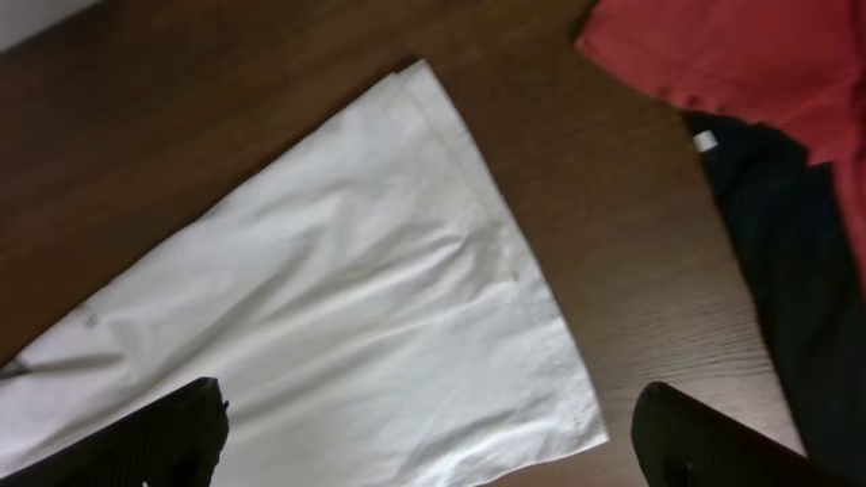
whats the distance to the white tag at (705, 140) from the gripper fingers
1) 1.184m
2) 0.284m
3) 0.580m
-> 2)
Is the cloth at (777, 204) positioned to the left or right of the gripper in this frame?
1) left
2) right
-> 2)
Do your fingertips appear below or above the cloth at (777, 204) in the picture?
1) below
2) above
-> 1)
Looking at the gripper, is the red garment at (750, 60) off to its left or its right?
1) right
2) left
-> 1)
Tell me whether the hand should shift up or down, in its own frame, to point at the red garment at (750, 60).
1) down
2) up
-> 2)
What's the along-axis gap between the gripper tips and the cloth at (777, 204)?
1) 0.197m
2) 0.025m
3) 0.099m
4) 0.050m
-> 1)
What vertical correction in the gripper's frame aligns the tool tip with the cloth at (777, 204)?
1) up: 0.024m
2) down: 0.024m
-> 2)
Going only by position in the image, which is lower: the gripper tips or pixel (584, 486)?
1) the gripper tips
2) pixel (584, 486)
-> 2)
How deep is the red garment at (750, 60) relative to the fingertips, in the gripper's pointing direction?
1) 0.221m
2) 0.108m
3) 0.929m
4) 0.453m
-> 1)
